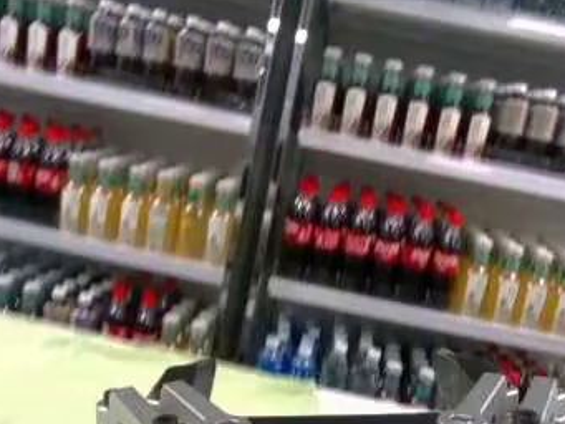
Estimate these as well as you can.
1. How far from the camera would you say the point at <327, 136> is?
38.2 inches
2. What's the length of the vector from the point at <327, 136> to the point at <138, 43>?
14.5 inches
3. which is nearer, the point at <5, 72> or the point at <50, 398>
the point at <50, 398>
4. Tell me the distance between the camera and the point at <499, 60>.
42.4 inches
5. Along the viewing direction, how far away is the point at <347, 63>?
38.7 inches
